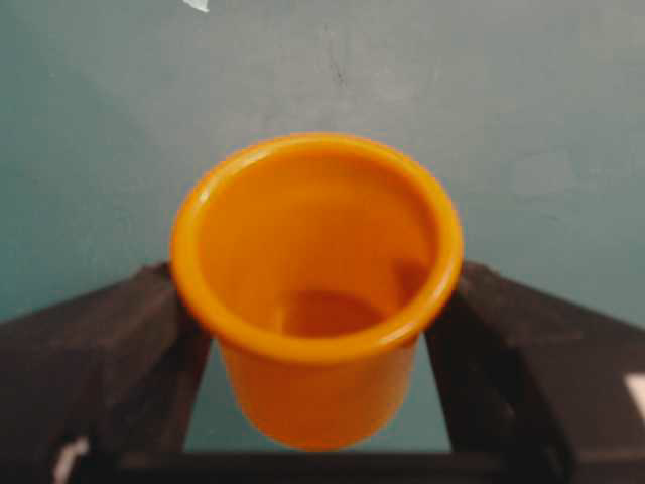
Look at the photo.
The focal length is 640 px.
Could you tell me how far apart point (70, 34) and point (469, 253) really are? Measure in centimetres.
21 cm
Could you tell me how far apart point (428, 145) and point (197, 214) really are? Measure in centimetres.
15 cm
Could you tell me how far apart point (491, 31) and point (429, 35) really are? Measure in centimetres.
3 cm
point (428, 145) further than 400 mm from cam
No
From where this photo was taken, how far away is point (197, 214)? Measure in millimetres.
128 mm
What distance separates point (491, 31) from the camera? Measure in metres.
0.29 m
